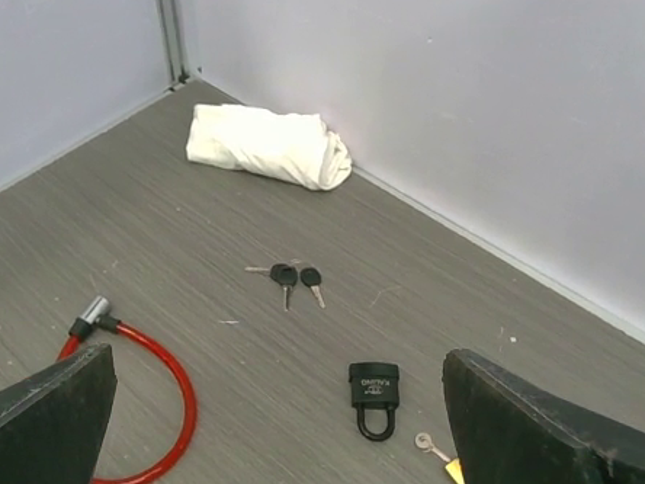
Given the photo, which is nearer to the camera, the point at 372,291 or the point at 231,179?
the point at 372,291

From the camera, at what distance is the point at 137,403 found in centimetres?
63.2

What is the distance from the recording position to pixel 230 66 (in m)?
1.00

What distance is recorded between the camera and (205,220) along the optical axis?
826 mm

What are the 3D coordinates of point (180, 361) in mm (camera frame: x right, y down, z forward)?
(-171, 144, 672)

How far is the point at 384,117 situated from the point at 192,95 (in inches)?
14.83

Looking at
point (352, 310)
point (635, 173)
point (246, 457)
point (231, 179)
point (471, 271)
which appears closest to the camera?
point (246, 457)

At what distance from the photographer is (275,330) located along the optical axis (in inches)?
27.93

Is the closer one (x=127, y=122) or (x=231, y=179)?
(x=231, y=179)

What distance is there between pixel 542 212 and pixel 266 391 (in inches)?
16.51

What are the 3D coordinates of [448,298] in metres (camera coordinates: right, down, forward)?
(0.164, 0.075, 0.757)

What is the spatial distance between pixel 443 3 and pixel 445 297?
0.35 metres

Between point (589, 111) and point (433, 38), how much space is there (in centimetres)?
20.1

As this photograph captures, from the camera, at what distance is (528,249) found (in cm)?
80.3

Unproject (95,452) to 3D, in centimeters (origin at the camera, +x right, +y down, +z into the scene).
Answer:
(-5.4, 5.0, 12.8)

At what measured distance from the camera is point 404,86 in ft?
2.59

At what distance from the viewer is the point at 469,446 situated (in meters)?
0.13

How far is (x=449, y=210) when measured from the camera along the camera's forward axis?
2.800 ft

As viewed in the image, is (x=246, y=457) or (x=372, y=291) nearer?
(x=246, y=457)

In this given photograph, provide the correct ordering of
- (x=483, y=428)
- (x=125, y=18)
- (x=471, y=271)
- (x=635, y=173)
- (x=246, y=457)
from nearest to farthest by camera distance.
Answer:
1. (x=483, y=428)
2. (x=246, y=457)
3. (x=635, y=173)
4. (x=471, y=271)
5. (x=125, y=18)

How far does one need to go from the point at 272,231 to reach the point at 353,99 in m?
0.23

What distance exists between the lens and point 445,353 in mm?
701

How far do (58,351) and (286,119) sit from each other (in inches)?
18.59
